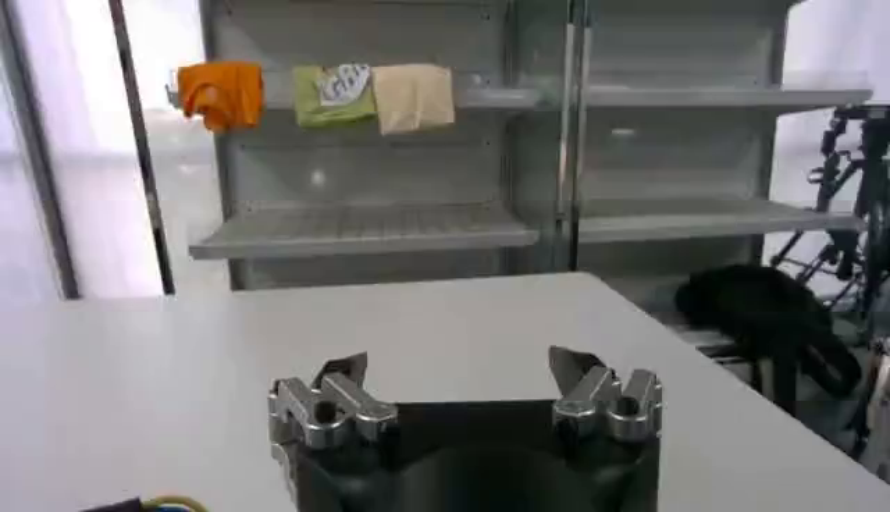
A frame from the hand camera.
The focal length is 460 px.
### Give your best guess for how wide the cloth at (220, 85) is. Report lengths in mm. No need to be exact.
184 millimetres

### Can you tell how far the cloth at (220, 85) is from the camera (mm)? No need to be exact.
1050 millimetres

